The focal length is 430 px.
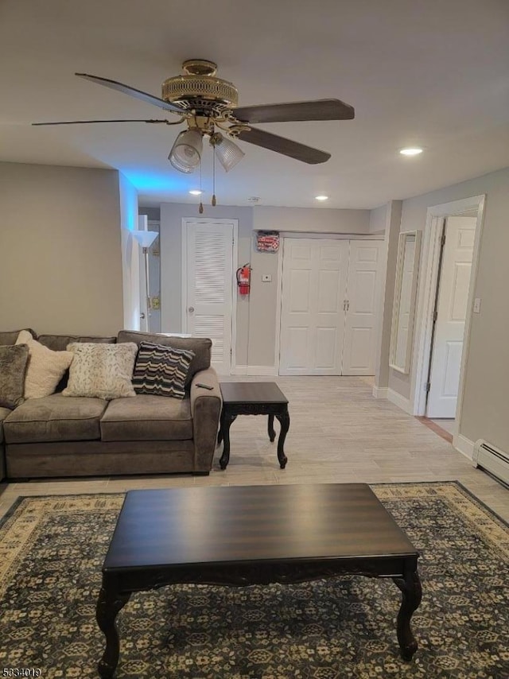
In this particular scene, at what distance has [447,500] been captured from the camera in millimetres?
2943

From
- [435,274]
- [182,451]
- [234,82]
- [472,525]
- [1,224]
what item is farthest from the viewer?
[435,274]

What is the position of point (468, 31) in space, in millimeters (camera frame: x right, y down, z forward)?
(697, -1005, 1406)

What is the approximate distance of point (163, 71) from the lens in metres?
1.80

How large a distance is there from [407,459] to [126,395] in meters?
2.38

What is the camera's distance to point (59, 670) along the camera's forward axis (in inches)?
64.8

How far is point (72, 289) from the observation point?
13.0 feet

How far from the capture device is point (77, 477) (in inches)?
123

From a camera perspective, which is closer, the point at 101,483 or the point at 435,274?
the point at 101,483

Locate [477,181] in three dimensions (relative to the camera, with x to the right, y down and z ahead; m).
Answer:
(1.89, -1.34, 3.65)

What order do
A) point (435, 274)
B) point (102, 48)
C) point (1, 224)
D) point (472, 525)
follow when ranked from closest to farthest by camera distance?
point (102, 48) < point (472, 525) < point (1, 224) < point (435, 274)

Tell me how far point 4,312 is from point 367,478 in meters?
3.45

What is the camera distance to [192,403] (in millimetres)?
3172

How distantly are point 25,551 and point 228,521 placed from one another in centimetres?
125

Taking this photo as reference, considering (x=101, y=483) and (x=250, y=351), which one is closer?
(x=101, y=483)

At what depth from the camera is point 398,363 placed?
5.09 metres

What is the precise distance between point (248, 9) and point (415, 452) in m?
3.45

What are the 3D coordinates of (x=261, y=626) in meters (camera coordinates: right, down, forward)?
(0.03, 1.25, 1.87)

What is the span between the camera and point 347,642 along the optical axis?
1.80 m

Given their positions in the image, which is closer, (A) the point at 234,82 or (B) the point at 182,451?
(A) the point at 234,82

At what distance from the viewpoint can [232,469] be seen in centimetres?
333

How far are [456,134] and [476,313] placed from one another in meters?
1.65

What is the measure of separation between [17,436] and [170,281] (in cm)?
348
